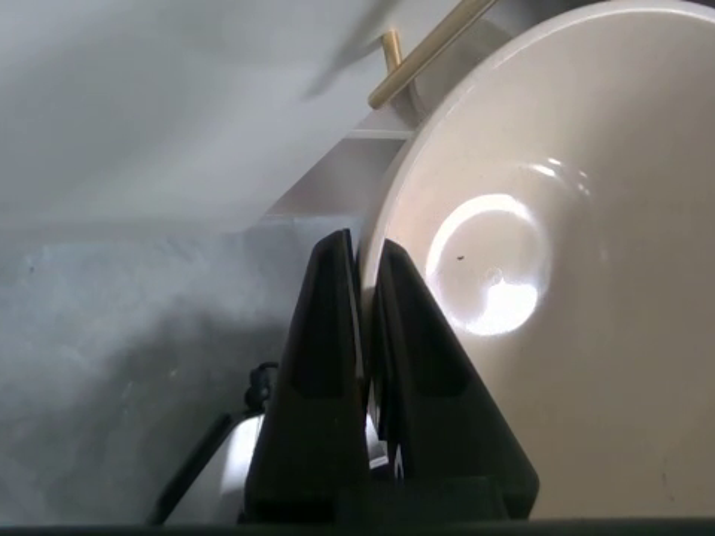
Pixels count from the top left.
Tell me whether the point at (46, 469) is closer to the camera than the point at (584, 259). No
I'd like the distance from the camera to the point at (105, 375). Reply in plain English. Depth: 67.4 centimetres.
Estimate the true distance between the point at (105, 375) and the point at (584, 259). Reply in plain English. Looks like 67.9 centimetres.
